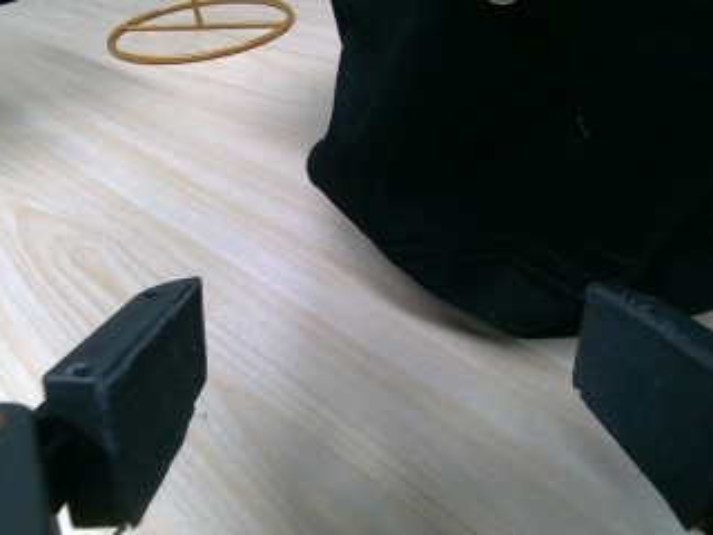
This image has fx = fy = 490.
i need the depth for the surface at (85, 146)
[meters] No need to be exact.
0.27
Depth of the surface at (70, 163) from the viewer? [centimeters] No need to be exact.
26
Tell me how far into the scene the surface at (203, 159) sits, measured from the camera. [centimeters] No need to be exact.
25
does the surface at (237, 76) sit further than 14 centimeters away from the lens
Yes
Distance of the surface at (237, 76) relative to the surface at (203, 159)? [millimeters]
109
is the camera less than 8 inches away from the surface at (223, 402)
Yes
